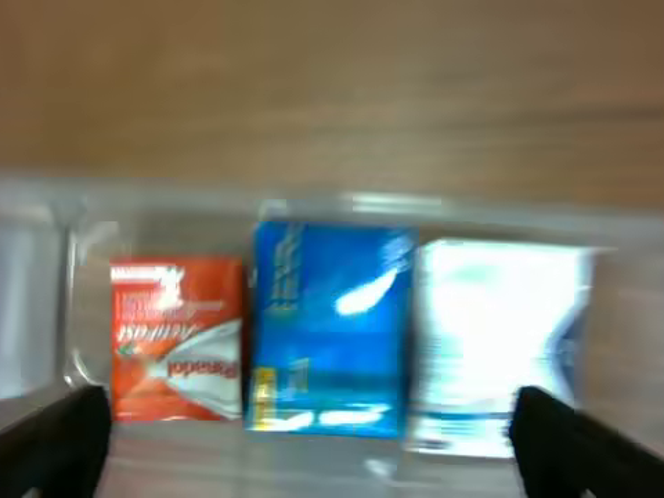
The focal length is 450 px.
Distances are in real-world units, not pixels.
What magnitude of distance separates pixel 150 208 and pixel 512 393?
0.225 meters

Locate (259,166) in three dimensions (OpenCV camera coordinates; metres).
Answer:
(-0.044, -0.049, 0.267)

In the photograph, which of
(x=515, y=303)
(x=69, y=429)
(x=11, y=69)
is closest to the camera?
(x=69, y=429)

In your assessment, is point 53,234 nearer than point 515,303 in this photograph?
No

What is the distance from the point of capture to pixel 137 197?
0.264 meters

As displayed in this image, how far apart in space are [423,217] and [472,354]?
0.278 feet

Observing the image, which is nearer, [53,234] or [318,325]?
[318,325]

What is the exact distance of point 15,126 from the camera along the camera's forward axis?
0.261 meters

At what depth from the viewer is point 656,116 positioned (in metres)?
0.276

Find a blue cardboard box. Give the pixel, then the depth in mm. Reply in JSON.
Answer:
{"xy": [329, 332], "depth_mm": 232}

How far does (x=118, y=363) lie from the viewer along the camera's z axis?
224mm

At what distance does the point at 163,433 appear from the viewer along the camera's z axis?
0.876 ft

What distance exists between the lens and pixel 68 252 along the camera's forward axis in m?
0.263

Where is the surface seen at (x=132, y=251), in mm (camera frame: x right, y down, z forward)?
(-121, 1, 265)

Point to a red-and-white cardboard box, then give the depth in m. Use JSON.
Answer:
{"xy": [177, 339], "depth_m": 0.228}

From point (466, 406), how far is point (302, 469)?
0.110m

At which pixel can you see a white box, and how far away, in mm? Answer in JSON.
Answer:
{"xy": [495, 339], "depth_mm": 227}

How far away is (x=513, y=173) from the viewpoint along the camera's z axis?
10.76 inches

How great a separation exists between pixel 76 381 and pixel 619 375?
1.076ft

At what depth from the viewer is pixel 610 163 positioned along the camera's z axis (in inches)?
10.85
